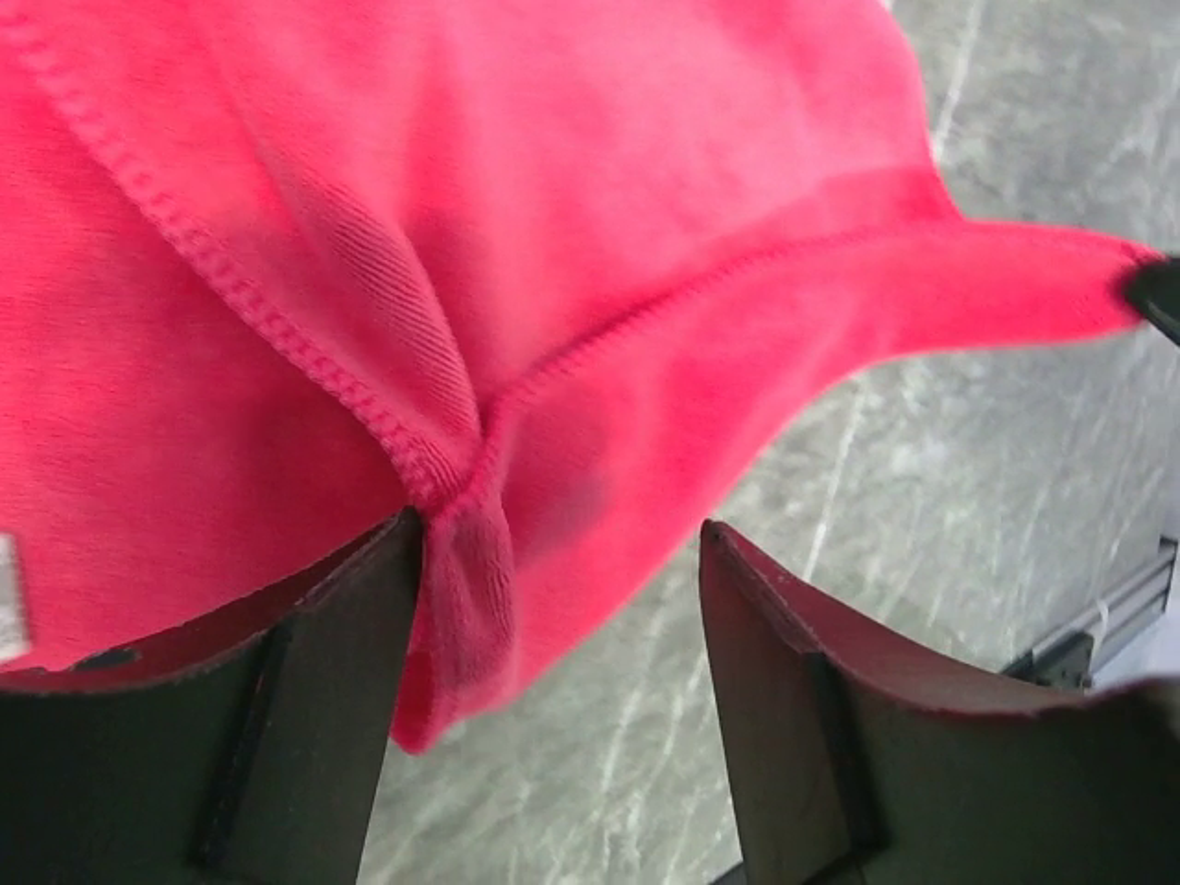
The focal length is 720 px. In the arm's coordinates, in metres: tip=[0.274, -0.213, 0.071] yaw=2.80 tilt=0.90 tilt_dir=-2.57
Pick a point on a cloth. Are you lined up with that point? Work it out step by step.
Cloth: pixel (506, 268)
Where the gripper would land if lowered vertically: (505, 508)
Error right in the image ≈ 0.012 m
Error up in the image ≈ 0.054 m
Image right, in the arm's axes = (cos(yaw), sin(yaw)) = (cos(2.80), sin(2.80)) = (-0.942, 0.335)
Image up, in the arm's axes = (-sin(yaw), cos(yaw)) = (-0.335, -0.942)
Move = error right × image right + error up × image up = 0.012 × (-0.942, 0.335) + 0.054 × (-0.335, -0.942) = (-0.029, -0.047) m
New position = tip + move = (0.274, -0.213) + (-0.029, -0.047) = (0.245, -0.260) m
Distance to move = √((-0.029)² + (-0.047)²) = 0.055 m
Lined up (within 0.02 m)? 0.055 ≥ 0.02, so no
